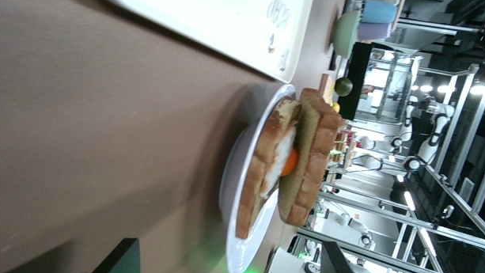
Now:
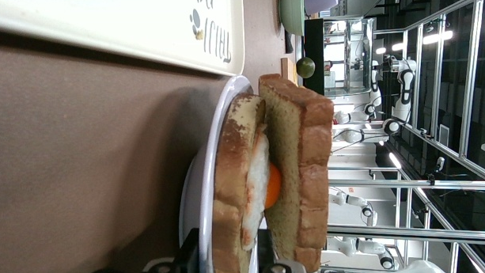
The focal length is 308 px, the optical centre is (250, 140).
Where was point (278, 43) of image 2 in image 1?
[324, 60]
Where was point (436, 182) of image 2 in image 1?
[439, 227]
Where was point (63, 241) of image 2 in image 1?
[189, 146]
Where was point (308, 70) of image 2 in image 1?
[345, 90]
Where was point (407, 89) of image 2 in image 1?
[437, 132]
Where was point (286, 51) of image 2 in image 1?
[330, 68]
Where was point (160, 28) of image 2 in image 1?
[252, 45]
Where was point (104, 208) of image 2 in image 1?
[204, 138]
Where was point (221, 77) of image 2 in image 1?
[275, 81]
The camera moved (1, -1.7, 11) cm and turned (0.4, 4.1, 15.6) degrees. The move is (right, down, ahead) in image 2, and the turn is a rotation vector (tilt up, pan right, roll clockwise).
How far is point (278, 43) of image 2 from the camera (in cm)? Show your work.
Same point in image 1: (324, 60)
Lens distortion: small
Corrected for the turn = (324, 60) rotated by (-0.4, -4.1, -15.6) degrees = (278, 49)
Parallax in y = 49 - 43 = 6 px, too small to triangulate
Estimated depth ≈ 75.9 cm
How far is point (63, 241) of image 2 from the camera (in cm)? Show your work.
Same point in image 1: (189, 146)
Lens distortion: small
Corrected for the turn = (189, 146) rotated by (-0.4, -4.1, -15.6) degrees = (170, 168)
Parallax in x = 170 - 63 = 107 px
Pixels from centre = 170 - 250 = -80 px
Depth = (focal length · move right - pixels from centre · move ahead) / parallax = (308 · 1 - (-80) · 11) / 107 = (308 - (-880)) / 107 = 1188 / 107 = 11.1 cm
